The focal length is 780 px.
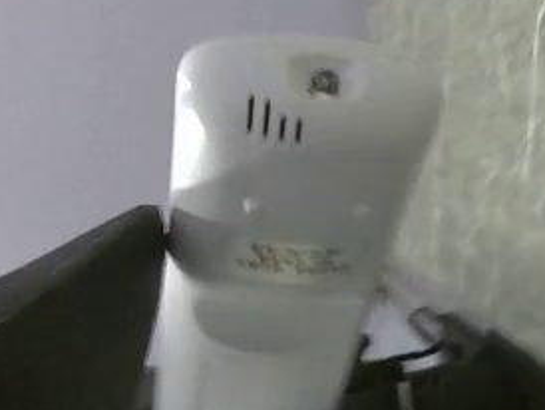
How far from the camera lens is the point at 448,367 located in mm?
554

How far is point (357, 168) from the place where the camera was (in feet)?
0.410

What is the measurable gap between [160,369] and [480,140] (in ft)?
1.325

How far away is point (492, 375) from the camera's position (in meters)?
0.539

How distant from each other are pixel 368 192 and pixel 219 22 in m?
0.673

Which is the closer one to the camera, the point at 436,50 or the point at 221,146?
the point at 221,146

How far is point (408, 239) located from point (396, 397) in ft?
0.786

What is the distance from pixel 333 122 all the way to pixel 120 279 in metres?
0.041

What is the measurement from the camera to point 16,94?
29.95 inches

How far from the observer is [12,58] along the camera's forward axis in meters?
0.755

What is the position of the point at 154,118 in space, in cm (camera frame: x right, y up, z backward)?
(-11.3, 8.5, -78.1)

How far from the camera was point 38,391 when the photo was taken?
0.103 m

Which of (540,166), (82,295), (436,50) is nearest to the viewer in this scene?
(82,295)

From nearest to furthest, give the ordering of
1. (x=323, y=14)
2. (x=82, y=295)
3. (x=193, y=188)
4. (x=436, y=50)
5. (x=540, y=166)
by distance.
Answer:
1. (x=82, y=295)
2. (x=193, y=188)
3. (x=540, y=166)
4. (x=436, y=50)
5. (x=323, y=14)

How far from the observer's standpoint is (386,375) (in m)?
0.542

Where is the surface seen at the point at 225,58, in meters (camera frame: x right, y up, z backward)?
(-0.007, 0.023, -0.123)

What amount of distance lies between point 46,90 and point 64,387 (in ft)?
2.270

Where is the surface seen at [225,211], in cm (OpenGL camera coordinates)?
(-0.7, -0.1, -13.5)

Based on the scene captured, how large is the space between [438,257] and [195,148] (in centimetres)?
55.6

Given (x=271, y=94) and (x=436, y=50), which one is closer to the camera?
(x=271, y=94)

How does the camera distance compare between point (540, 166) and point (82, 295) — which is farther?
point (540, 166)

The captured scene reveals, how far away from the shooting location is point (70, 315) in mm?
111

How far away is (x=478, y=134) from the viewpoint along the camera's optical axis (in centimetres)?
53.5
